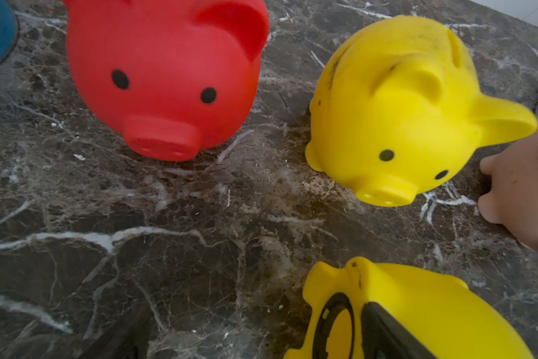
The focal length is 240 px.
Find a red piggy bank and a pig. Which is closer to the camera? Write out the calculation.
Red piggy bank: pixel (167, 31), depth ≈ 9.4 cm
Pig: pixel (403, 114), depth ≈ 12.5 cm
Depths: 9.4 < 12.5
Answer: red piggy bank
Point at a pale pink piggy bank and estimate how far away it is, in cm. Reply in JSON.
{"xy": [537, 184], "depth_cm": 19.6}
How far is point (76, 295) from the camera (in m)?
0.140
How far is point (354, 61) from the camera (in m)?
0.141
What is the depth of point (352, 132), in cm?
13.9
